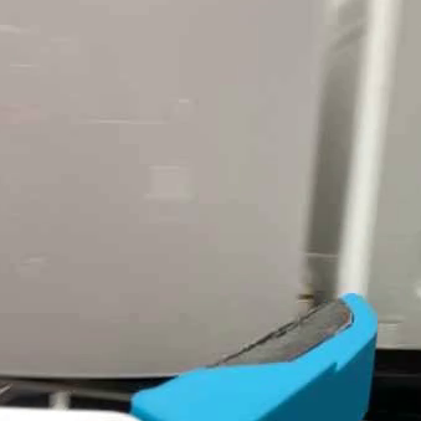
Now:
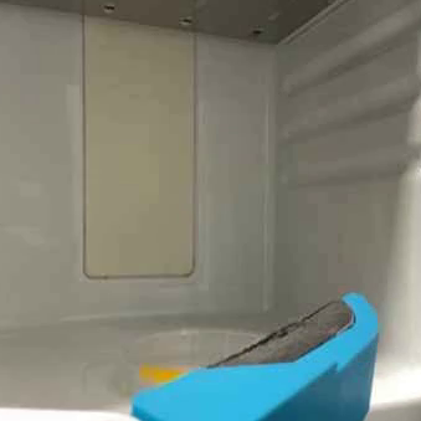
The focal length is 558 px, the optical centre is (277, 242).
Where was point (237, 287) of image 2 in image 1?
out of view
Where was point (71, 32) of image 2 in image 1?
out of view
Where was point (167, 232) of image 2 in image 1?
out of view
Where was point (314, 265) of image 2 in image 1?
out of view
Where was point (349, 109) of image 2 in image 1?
out of view
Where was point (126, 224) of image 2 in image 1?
out of view
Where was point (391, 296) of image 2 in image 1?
out of view
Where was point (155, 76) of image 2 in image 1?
out of view
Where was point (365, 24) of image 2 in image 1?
out of view
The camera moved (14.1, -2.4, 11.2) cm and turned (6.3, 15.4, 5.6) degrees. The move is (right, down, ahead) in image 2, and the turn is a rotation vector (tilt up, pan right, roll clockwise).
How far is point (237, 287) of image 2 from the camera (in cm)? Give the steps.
Match in image 1: out of view, so can't triangulate
Depth by eye ≈ 53.2 cm
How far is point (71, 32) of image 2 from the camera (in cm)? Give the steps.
Match in image 1: out of view, so can't triangulate
Depth by eye ≈ 47.1 cm
